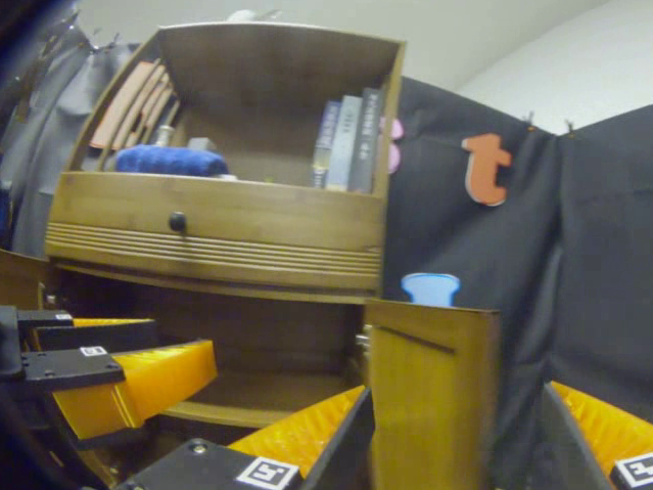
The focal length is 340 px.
**Question:** Determine whether the spot at pixel (x=360, y=242) is positioned farther from the camera than the spot at pixel (x=551, y=202).
[1] No [2] Yes
**Answer:** 1

**Question:** Determine whether the spot at pixel (x=361, y=243) is positioned farther from the camera than the spot at pixel (x=586, y=118).
[1] Yes [2] No
**Answer:** 2

**Question:** Determine whether the spot at pixel (x=206, y=404) is positioned farther from the camera than the spot at pixel (x=403, y=106).
[1] Yes [2] No
**Answer:** 2

**Question:** Depth of the spot at pixel (x=447, y=347) from the viewer?
[1] 0.362 m [2] 0.209 m [3] 0.120 m
**Answer:** 2

**Question:** Estimate the real-world distance between the spot at pixel (x=206, y=404) and the spot at pixel (x=551, y=202).
[1] 2.295 m [2] 0.605 m [3] 1.179 m [4] 0.311 m
**Answer:** 3

**Question:** Work out how far the spot at pixel (x=403, y=106) is from the spot at pixel (x=360, y=242).
[1] 0.829 m [2] 1.605 m
**Answer:** 1

**Question:** Give the 3D distance separating the spot at pixel (x=586, y=118) and the spot at pixel (x=447, y=347).
[1] 0.838 m [2] 1.344 m [3] 2.157 m
**Answer:** 2

